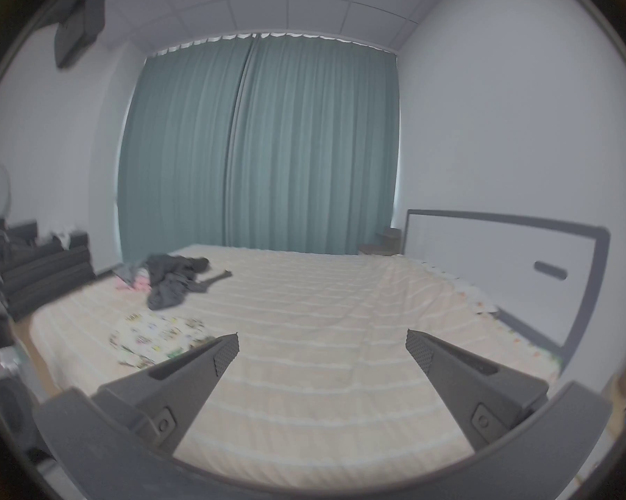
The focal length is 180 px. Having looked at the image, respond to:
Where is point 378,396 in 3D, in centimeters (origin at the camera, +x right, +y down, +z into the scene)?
(13.7, 31.3, 30.4)

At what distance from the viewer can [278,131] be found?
1.568 m

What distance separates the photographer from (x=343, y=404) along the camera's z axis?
11.13 inches

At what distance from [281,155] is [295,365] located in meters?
1.745

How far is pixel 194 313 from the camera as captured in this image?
0.555 meters

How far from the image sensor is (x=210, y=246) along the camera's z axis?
5.072 feet

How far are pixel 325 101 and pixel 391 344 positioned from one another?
2100 millimetres

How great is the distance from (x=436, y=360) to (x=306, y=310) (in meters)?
0.624

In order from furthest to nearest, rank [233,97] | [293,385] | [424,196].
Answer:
[233,97] > [424,196] > [293,385]

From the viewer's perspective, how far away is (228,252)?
1370 millimetres

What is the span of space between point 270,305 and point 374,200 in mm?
1598

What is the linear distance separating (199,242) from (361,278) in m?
1.701

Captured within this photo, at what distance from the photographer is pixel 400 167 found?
1.662 metres

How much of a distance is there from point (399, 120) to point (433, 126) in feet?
2.373

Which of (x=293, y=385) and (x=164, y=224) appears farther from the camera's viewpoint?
(x=164, y=224)

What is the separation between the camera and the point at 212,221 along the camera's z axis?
1.716 meters

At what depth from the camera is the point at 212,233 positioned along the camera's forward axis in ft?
5.714

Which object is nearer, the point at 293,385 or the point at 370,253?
the point at 293,385

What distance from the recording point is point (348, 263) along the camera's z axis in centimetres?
129.5

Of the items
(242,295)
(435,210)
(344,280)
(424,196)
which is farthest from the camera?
(424,196)

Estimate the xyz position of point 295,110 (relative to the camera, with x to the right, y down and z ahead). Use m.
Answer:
(-0.187, -1.404, 1.529)

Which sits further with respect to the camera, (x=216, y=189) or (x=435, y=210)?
(x=216, y=189)

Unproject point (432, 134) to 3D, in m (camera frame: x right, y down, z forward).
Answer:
(0.943, -0.911, 1.096)
